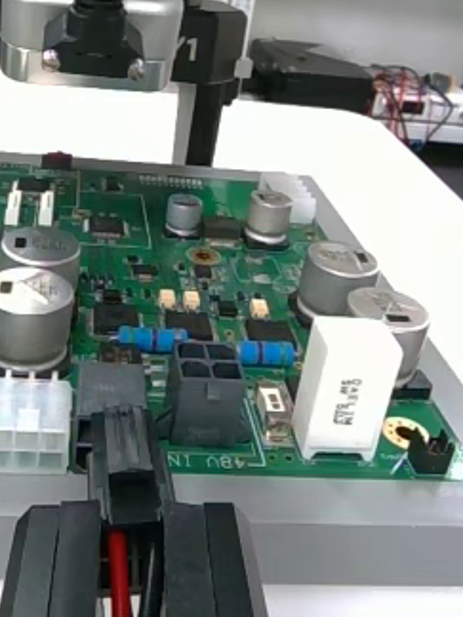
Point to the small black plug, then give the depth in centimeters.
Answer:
(128,463), 11.6 centimeters

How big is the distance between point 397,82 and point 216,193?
253.0 cm

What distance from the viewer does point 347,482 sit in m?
0.147

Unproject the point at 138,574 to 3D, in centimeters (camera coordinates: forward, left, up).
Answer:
(10.8, 1.3, -3.6)

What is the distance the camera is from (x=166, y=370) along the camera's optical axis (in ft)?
0.544

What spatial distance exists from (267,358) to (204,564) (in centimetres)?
7.8

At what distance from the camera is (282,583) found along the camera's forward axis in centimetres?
14.7

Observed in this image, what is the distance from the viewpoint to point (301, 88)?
2.407 m

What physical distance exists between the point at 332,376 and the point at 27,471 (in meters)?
0.057

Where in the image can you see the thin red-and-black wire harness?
(120,602)

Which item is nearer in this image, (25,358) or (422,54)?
(25,358)

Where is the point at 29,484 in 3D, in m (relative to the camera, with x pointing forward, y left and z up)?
(0.131, 0.035, -0.030)

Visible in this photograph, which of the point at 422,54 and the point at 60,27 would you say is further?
the point at 422,54

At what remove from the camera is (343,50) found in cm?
271.7

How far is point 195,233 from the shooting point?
222mm

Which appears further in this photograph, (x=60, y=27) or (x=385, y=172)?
(x=385, y=172)

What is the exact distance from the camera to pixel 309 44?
8.802ft

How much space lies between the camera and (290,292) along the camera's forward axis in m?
0.205

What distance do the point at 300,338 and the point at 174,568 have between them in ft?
0.311
